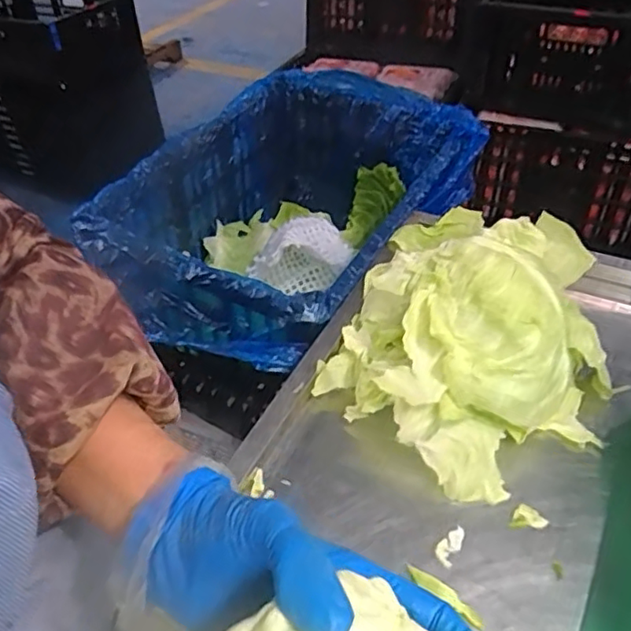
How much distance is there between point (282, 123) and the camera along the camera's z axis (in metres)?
0.988

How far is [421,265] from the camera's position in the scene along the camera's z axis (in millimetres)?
521

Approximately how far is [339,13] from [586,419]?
4.482 ft

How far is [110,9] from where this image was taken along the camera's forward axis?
188.7cm

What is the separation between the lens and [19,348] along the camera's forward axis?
290 millimetres

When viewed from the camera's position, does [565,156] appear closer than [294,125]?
No

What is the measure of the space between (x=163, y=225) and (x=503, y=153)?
2.654 ft

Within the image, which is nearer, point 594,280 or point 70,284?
point 70,284

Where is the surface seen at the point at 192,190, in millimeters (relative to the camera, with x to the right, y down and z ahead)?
(-176, -179, 838)

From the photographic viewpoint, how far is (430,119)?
86.6 centimetres

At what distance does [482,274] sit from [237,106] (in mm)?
558

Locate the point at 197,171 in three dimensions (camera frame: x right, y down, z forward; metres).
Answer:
(-0.168, -0.206, 0.841)

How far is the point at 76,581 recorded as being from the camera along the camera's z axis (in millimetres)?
333

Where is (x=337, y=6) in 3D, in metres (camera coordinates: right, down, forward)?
(0.059, -0.808, 1.534)

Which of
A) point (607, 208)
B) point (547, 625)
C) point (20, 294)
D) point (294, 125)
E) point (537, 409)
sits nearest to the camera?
point (20, 294)

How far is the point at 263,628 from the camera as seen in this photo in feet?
0.660

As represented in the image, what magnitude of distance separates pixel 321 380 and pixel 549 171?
98.7 cm

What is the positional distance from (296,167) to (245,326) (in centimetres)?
48.0

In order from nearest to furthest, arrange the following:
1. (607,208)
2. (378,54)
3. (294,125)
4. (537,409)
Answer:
(537,409) < (294,125) < (607,208) < (378,54)

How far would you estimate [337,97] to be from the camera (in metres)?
0.925

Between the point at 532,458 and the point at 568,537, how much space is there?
6.5cm

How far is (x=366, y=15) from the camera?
5.101 ft

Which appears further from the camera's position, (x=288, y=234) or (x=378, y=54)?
(x=378, y=54)
